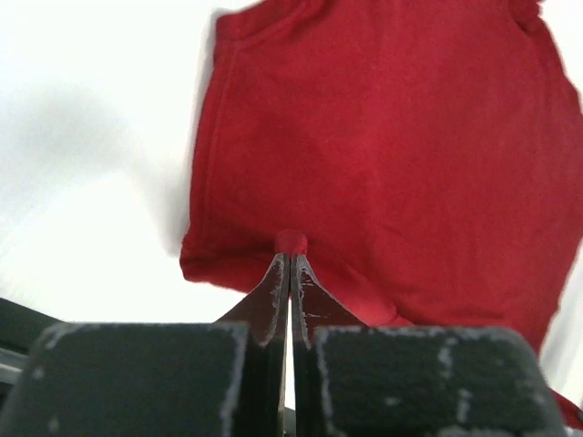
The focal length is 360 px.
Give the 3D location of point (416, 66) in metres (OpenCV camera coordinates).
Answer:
(0.124, -0.153, 0.357)

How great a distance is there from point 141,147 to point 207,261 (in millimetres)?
94

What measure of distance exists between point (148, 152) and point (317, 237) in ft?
0.504

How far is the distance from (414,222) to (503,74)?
0.229 meters

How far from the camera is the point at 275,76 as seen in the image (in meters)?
0.276

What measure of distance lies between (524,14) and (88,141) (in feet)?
1.659

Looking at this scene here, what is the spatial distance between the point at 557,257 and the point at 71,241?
655mm

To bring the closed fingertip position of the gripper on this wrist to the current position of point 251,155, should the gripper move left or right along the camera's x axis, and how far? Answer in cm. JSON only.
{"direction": "left", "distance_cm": 3.2}

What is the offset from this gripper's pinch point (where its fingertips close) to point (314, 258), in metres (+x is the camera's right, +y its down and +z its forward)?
(0.019, 0.020, 0.168)

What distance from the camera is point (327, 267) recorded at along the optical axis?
32.4cm

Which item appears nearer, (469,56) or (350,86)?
(350,86)

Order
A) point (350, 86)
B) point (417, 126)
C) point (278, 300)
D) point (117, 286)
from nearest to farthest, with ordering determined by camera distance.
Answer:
point (278, 300) < point (117, 286) < point (350, 86) < point (417, 126)

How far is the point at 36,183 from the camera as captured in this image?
0.210 metres

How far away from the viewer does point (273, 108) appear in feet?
0.911

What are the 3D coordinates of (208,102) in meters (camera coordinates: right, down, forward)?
(-0.062, -0.081, 0.250)

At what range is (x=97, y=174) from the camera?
225 mm

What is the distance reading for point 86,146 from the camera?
0.723 feet

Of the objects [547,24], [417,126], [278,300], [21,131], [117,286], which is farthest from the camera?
[547,24]

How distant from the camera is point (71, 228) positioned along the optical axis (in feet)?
0.727

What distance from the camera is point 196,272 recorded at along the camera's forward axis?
0.263 m

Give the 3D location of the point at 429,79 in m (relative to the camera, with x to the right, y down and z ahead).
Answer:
(0.141, -0.144, 0.369)

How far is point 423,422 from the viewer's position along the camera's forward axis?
0.028 m

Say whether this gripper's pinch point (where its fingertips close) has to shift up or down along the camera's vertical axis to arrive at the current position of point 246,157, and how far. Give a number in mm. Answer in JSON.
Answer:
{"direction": "up", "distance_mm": 63}

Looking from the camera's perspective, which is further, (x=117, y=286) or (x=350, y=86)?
(x=350, y=86)

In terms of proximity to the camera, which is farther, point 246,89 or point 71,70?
point 246,89

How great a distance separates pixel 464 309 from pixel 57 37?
479 millimetres

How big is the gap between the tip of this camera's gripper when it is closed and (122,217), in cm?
14.4
